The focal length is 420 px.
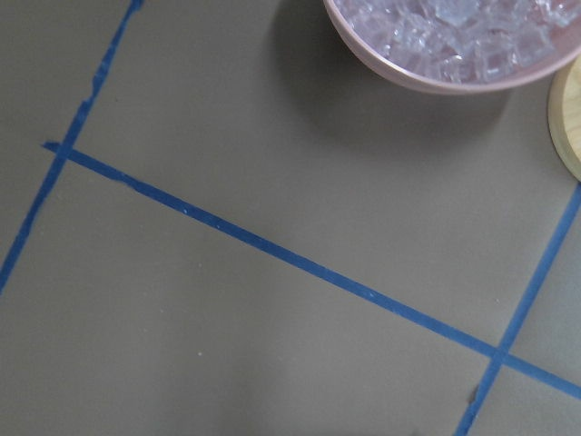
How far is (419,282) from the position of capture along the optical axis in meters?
0.35

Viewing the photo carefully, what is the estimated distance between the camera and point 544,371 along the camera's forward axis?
13.66 inches

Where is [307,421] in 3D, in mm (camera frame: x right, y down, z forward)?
(13, 169, 348)

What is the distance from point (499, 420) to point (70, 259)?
381mm

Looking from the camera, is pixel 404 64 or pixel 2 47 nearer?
pixel 404 64

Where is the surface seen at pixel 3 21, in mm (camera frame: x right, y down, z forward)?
(-243, -164, 350)

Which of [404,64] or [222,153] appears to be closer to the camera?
[404,64]

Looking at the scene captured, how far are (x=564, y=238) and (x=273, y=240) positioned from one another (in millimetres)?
241

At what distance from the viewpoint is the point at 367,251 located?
1.141ft

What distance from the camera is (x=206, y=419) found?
0.35m

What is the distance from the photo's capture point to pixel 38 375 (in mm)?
348

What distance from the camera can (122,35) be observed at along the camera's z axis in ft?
1.15

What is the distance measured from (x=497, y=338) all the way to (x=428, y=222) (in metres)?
0.11

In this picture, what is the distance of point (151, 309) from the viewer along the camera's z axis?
34.9cm

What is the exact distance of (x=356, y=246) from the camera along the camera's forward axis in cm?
34.8

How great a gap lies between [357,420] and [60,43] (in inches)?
15.73

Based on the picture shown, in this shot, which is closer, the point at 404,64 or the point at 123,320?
the point at 404,64

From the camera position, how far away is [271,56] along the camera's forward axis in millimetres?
349

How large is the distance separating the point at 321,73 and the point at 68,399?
34.3 centimetres

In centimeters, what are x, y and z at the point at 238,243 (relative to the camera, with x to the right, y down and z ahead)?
(-4.4, 2.3, 34.8)

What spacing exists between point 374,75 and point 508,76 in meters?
0.10
